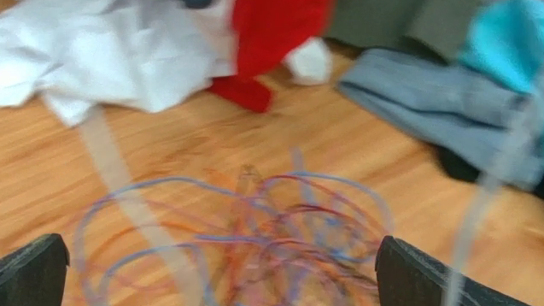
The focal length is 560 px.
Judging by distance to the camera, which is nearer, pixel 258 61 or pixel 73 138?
pixel 258 61

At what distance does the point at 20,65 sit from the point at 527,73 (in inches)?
19.31

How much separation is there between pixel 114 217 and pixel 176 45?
0.21 metres

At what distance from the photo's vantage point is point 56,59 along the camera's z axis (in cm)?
50.5

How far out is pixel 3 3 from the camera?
0.61 metres

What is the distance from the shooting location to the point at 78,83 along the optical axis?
0.49 m

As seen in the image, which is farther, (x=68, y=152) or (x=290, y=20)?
(x=68, y=152)

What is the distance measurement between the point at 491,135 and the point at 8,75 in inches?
18.27

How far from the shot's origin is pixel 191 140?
1.695 ft

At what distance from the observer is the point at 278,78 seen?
2.006 ft

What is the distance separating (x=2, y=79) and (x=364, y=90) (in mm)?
366

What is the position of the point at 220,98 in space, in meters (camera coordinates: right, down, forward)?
(-0.054, -0.055, 0.568)

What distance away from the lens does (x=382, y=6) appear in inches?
25.19

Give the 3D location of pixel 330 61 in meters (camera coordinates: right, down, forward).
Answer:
(0.066, -0.105, 0.655)

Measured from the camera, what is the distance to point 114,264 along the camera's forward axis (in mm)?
404

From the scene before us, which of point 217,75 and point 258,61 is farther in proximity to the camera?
point 217,75

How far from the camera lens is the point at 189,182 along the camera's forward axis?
0.48 metres

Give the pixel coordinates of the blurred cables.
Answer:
(247, 281)
